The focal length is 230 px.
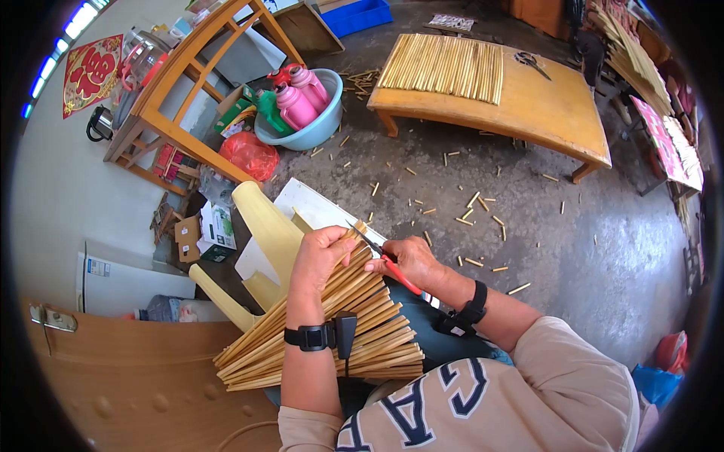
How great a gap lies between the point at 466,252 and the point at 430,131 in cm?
54.4

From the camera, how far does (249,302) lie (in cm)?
98.1

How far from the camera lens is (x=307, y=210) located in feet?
2.370

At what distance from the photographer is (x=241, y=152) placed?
926 millimetres

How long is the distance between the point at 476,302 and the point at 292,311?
26.3 centimetres

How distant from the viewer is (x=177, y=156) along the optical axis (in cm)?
114.3

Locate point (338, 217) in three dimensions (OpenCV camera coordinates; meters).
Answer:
(-0.075, -0.016, 0.691)

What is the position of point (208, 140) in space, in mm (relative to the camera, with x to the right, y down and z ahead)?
(-1341, -720, 1582)

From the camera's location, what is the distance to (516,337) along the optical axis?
267 millimetres

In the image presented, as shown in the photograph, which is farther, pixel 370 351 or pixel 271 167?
pixel 271 167

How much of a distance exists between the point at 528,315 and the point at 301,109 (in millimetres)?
1022

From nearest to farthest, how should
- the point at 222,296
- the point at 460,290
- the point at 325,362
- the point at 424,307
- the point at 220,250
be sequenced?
the point at 325,362 → the point at 460,290 → the point at 424,307 → the point at 222,296 → the point at 220,250

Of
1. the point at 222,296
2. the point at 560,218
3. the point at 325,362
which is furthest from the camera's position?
the point at 560,218

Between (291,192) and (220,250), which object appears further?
(220,250)

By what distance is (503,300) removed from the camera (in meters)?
0.297

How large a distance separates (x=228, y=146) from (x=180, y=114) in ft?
1.028

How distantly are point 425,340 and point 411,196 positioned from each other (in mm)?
632

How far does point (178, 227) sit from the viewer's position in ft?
3.150

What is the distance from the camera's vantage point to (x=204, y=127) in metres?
1.498

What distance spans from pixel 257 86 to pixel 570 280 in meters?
2.281

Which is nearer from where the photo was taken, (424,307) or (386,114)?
(424,307)

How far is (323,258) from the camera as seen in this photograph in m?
0.296

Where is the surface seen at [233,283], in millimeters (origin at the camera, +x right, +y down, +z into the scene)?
(-661, 307, 1023)
